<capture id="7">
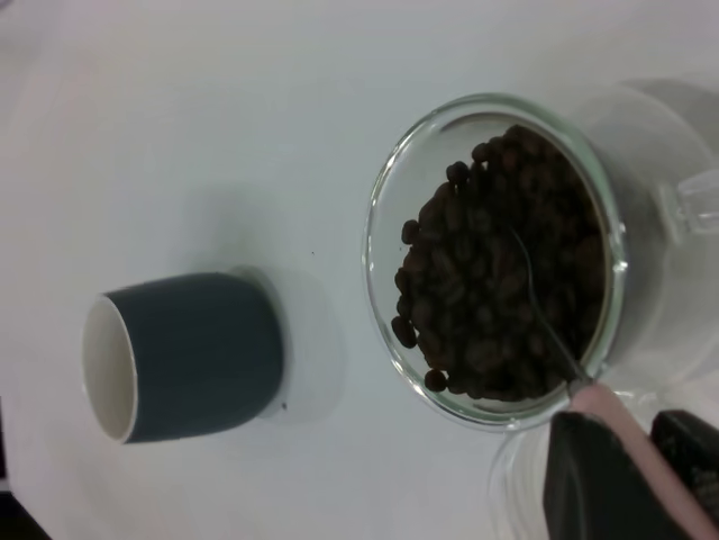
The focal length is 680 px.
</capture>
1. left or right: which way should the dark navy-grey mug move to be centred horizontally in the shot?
right
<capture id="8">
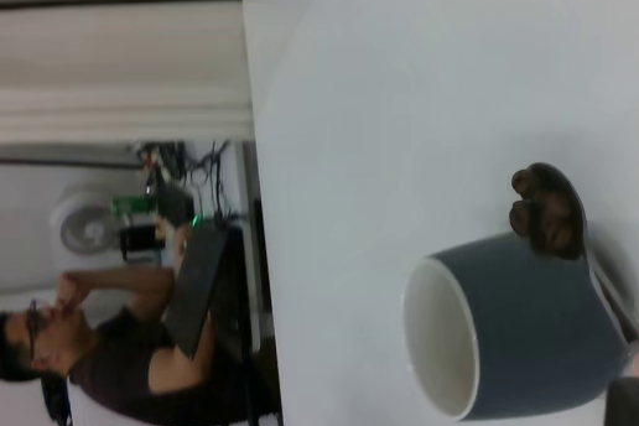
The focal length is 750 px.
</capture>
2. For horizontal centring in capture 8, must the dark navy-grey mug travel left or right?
left
